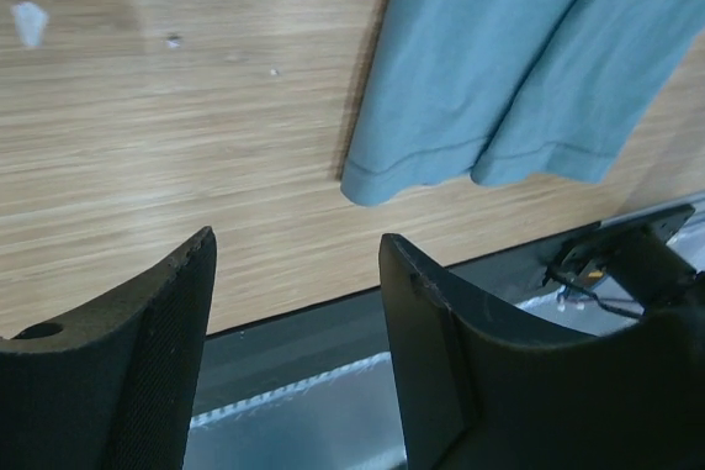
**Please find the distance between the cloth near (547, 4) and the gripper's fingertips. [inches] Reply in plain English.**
The separation between the fingertips and the cloth measures 7 in.

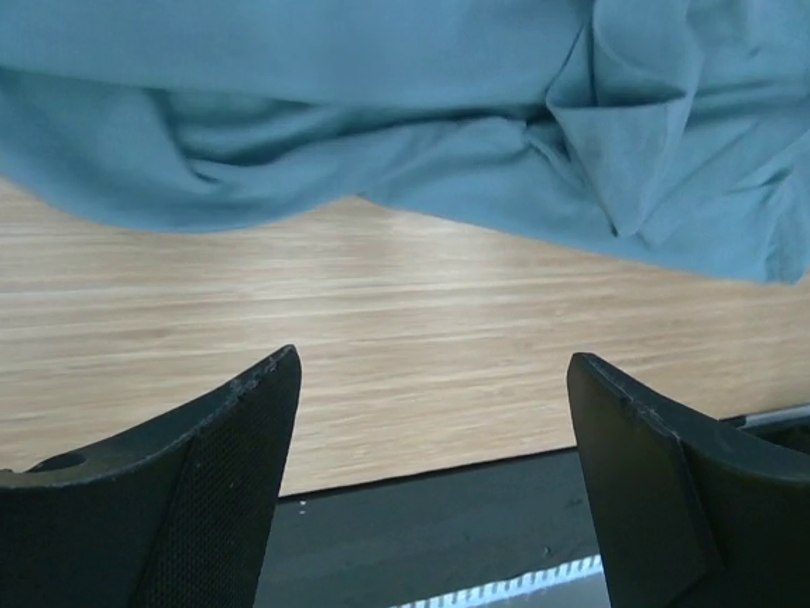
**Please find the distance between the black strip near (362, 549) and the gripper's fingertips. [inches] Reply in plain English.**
The separation between the fingertips and the black strip measures 11 in.

